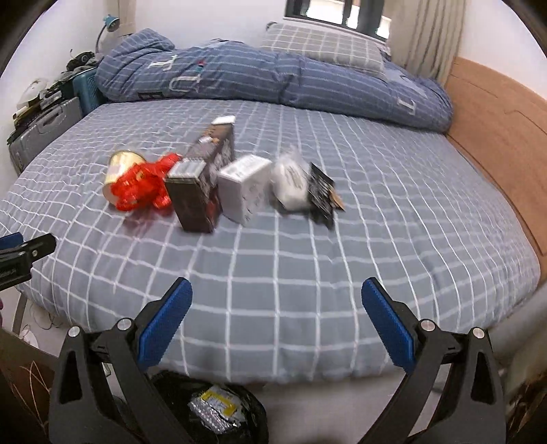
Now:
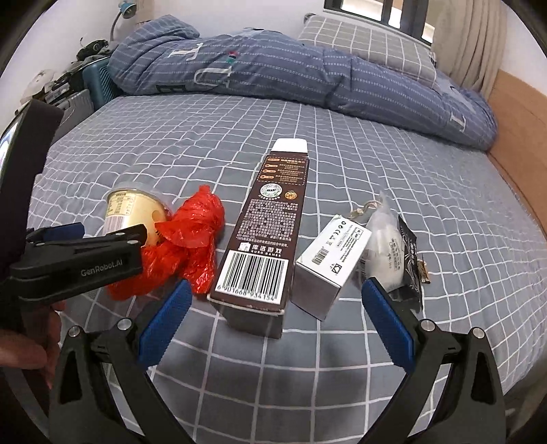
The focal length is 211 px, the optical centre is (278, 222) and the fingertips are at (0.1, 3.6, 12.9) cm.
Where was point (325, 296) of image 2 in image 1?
[235, 195]
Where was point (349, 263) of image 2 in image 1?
[249, 173]
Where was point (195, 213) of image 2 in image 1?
[166, 162]
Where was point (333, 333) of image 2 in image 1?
[250, 233]
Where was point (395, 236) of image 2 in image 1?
[295, 167]
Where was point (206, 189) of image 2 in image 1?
[174, 155]
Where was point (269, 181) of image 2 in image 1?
[205, 136]
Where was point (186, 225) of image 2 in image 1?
[159, 167]
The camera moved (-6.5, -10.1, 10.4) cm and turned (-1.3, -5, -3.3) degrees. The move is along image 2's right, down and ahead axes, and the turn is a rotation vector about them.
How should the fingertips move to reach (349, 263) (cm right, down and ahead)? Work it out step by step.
Match in image 1: (249, 173)
Lens distortion: small
Corrected for the turn = (249, 173) rotated by (1.3, 5, 3.3) degrees = (270, 167)
Disparity in y = 167 - 263 = -96 px
Pixels from centre = 167 - 222 = -55 px
Depth = (focal length * move down - pixels from centre * move ahead) / disparity = (211 * (-10.1) - (-55) * 10.4) / (-96) = (-2131.1 - (-572)) / (-96) = -1559.1 / (-96) = 16.2 cm
Right of the camera ≈ 5.8 cm
Down from the camera ≈ 3.3 cm
From the fingertips = (right, down, depth) - fingertips = (5.8, 3.3, 16.2) - (0.1, 3.6, 12.9) = (5.7, -0.3, 3.3) cm
Is that point where the fingertips would close? no
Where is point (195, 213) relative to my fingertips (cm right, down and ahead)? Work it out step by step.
Match in image 1: (166, 162)
Lens distortion: too large to triangulate
Estimated depth ≈ 19.4 cm
Right of the camera ≈ -8.1 cm
Down from the camera ≈ -0.9 cm
From the fingertips = (right, down, depth) - fingertips = (-8.1, -0.9, 19.4) - (0.1, 3.6, 12.9) = (-8.2, -4.5, 6.5) cm
Is that point where the fingertips would close? no
